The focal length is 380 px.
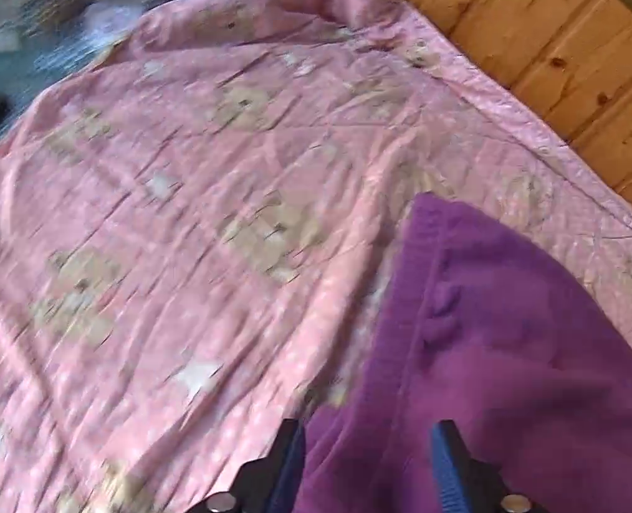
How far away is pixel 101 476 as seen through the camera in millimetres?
122

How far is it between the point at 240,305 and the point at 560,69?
38.9 centimetres

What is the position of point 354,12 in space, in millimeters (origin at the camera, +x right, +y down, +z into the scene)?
(29, -256, 337)

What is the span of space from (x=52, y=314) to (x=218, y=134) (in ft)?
0.461

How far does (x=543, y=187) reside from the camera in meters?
0.287

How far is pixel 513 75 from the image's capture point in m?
0.346

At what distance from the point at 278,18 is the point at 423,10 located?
157mm

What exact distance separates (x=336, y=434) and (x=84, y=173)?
0.197 meters

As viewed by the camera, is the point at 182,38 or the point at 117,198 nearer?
the point at 117,198

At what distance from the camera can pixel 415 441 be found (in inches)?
5.97

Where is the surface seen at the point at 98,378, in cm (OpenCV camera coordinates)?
(-9.8, 4.8, 14.3)

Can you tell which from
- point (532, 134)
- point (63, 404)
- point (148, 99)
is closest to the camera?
point (63, 404)

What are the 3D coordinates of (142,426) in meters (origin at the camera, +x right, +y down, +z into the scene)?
(-0.075, 0.067, 0.137)

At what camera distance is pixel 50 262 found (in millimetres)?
163

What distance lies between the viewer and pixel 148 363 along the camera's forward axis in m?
0.152

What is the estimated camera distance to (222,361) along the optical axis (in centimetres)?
15.9

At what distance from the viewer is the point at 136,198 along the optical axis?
19.1cm

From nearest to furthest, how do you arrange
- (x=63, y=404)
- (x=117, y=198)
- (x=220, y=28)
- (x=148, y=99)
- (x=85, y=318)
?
(x=63, y=404)
(x=85, y=318)
(x=117, y=198)
(x=148, y=99)
(x=220, y=28)

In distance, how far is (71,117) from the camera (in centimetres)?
20.4

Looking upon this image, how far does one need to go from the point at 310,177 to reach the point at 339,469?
159 millimetres

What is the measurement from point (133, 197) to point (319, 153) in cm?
11.4

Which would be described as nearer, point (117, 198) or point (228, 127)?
point (117, 198)
